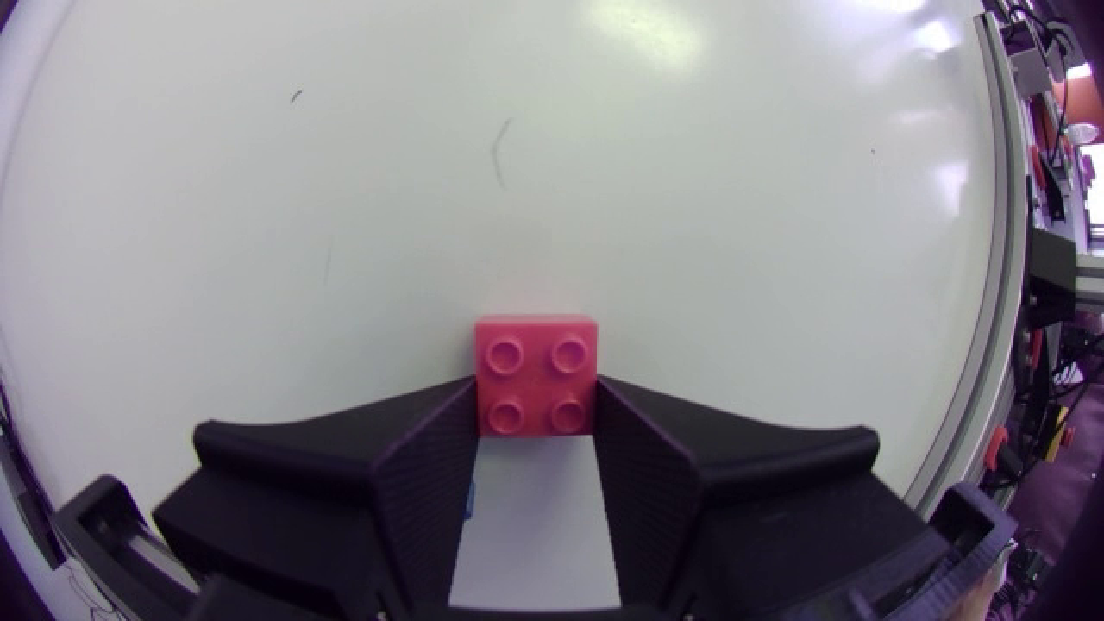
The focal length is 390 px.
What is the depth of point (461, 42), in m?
0.11
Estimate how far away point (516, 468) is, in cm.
12.1
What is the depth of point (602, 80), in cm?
11.6
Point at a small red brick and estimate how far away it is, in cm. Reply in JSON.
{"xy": [539, 359], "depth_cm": 9.8}
